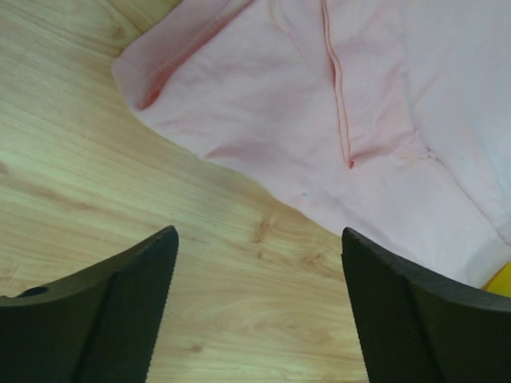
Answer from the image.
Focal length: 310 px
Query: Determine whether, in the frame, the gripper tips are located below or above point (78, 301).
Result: The gripper tips appear above point (78, 301) in the frame.
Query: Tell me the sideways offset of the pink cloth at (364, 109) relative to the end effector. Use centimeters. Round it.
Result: From here, 10 centimeters right.
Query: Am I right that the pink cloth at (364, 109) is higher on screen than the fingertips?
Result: Yes.
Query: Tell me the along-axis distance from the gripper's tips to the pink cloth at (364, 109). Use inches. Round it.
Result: Around 6 inches to go.
